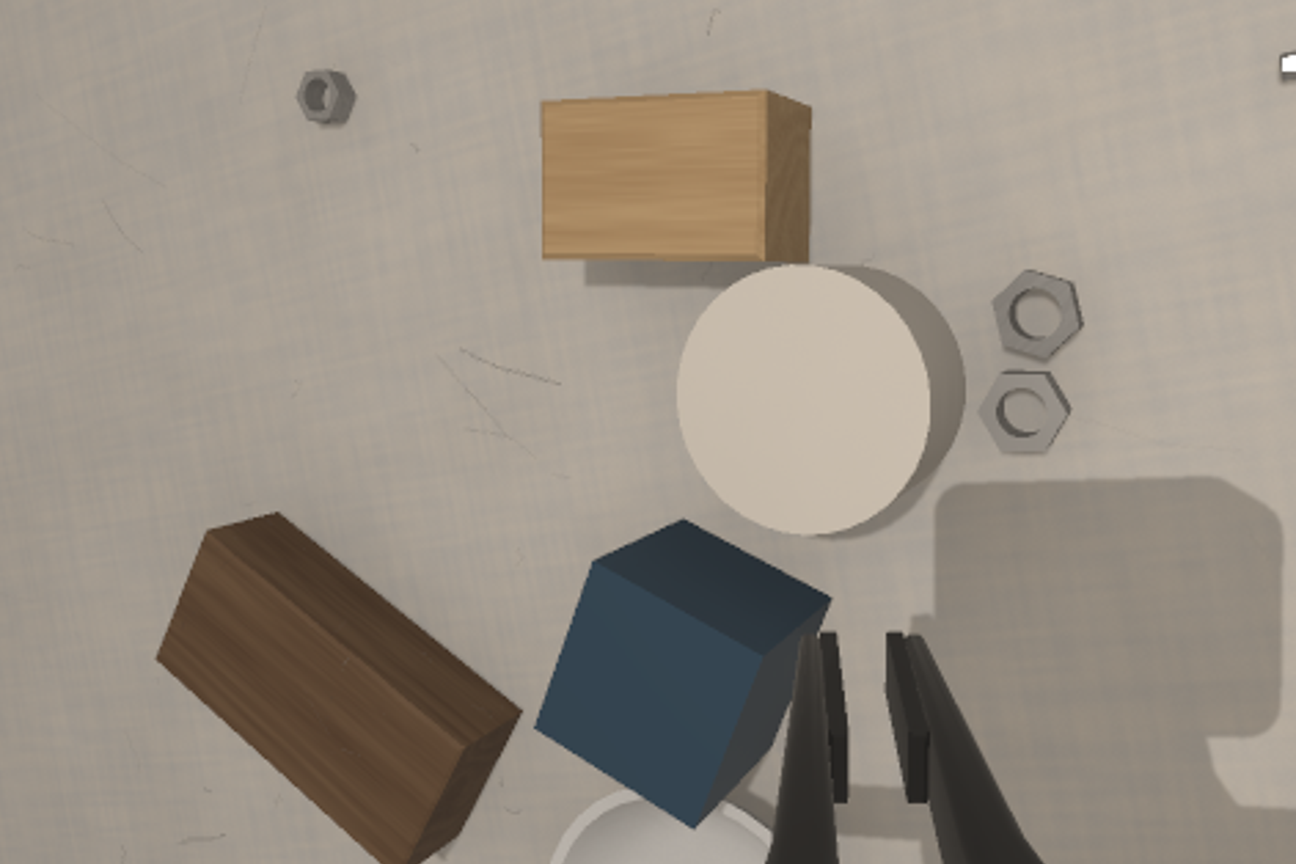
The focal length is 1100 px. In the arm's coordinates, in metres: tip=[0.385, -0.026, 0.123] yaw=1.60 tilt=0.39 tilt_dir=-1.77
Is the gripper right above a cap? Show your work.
Cap: at (818, 394)
Going straight down, the gripper lands at: (1017, 491)
Offset right in the image ≈ -0.034 m
Offset up in the image ≈ 0.023 m
Image right, in the arm's axes = (cos(yaw), sin(yaw)) = (cos(1.60), sin(1.60)) = (-0.029, 1.000)
Image up, in the arm's axes = (-sin(yaw), cos(yaw)) = (-1.000, -0.029)
Move = offset right × image right + offset up × image up = -0.034 × (-0.029, 1.000) + 0.023 × (-1.000, -0.029) = (-0.022, -0.035) m
Goal = tip + move = (0.385, -0.026) + (-0.022, -0.035) = (0.363, -0.061) m
Distance to move = √((-0.022)² + (-0.035)²) = 0.041 m
Lined up (within 0.02 m)? 0.041 ≥ 0.02, so no
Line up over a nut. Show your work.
Nut: at (1000, 422)
Going straight down, the gripper lands at: (1017, 491)
Offset right in the image ≈ -0.003 m
Offset up in the image ≈ 0.016 m
Image right, in the arm's axes = (cos(yaw), sin(yaw)) = (cos(1.60), sin(1.60)) = (-0.029, 1.000)
Image up, in the arm's axes = (-sin(yaw), cos(yaw)) = (-1.000, -0.029)
Move = offset right × image right + offset up × image up = -0.003 × (-0.029, 1.000) + 0.016 × (-1.000, -0.029) = (-0.016, -0.003) m
Goal = tip + move = (0.385, -0.026) + (-0.016, -0.003) = (0.369, -0.029) m
Distance to move = √((-0.016)² + (-0.003)²) = 0.016 m
Lined up already (within 0.02 m)? 0.016 < 0.02, so yes
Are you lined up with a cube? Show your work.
Cube: at (678, 667)
Going straight down, the gripper lands at: (1017, 491)
Offset right in the image ≈ -0.061 m
Offset up in the image ≈ -0.032 m
Image right, in the arm's axes = (cos(yaw), sin(yaw)) = (cos(1.60), sin(1.60)) = (-0.029, 1.000)
Image up, in the arm's axes = (-sin(yaw), cos(yaw)) = (-1.000, -0.029)
Move = offset right × image right + offset up × image up = -0.061 × (-0.029, 1.000) + (-0.032) × (-1.000, -0.029) = (0.034, -0.060) m
Goal = tip + move = (0.385, -0.026) + (0.034, -0.060) = (0.419, -0.086) m
Distance to move = √(0.034² + (-0.060)²) = 0.069 m
Lined up (within 0.02 m)? 0.069 ≥ 0.02, so no
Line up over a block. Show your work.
Block: at (678, 177)
Going straight down, the gripper lands at: (1017, 491)
Offset right in the image ≈ -0.067 m
Offset up in the image ≈ 0.067 m
Image right, in the arm's axes = (cos(yaw), sin(yaw)) = (cos(1.60), sin(1.60)) = (-0.029, 1.000)
Image up, in the arm's axes = (-sin(yaw), cos(yaw)) = (-1.000, -0.029)
Move = offset right × image right + offset up × image up = -0.067 × (-0.029, 1.000) + 0.067 × (-1.000, -0.029) = (-0.065, -0.069) m
Goal = tip + move = (0.385, -0.026) + (-0.065, -0.069) = (0.320, -0.095) m
Distance to move = √((-0.065)² + (-0.069)²) = 0.095 m
Lined up already (within 0.02 m)? 0.095 ≥ 0.02, so no
